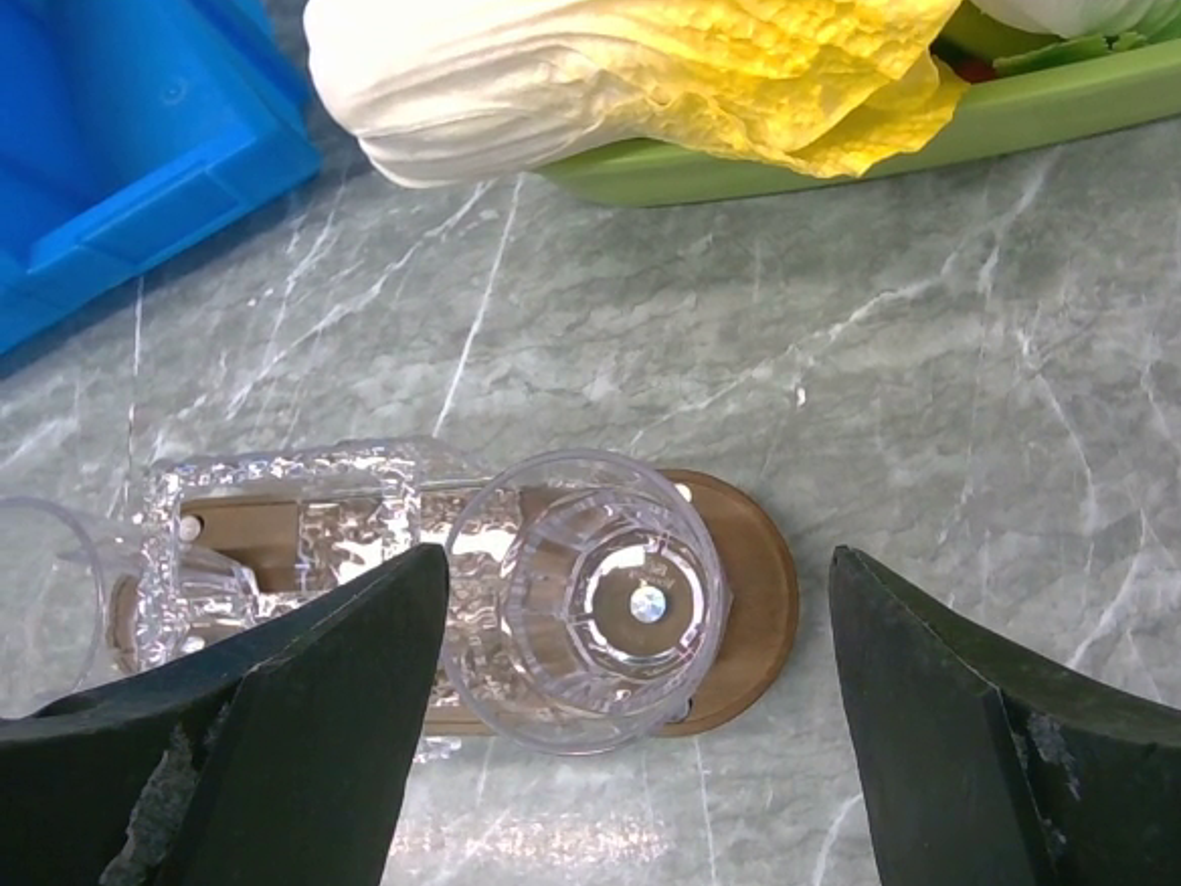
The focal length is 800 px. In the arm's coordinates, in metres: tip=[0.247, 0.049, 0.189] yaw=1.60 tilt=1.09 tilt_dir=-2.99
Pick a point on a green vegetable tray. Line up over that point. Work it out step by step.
Green vegetable tray: at (1157, 81)
Spot straight below the gripper: (747, 597)
Gap right in the picture ≈ 0.146 m
Gap up in the picture ≈ 0.168 m
Picture right, in the arm's axes = (cos(yaw), sin(yaw)) = (cos(1.60), sin(1.60)) = (-0.029, 1.000)
Picture up, in the arm's axes = (-sin(yaw), cos(yaw)) = (-1.000, -0.029)
Move = gap right × picture right + gap up × picture up = 0.146 × (-0.029, 1.000) + 0.168 × (-1.000, -0.029) = (-0.172, 0.141) m
Target = tip + move = (0.247, 0.049) + (-0.172, 0.141) = (0.075, 0.190) m
Distance to move = √((-0.172)² + 0.141²) = 0.222 m
Lined up before the move (within 0.02 m)? 0.222 ≥ 0.02, so no
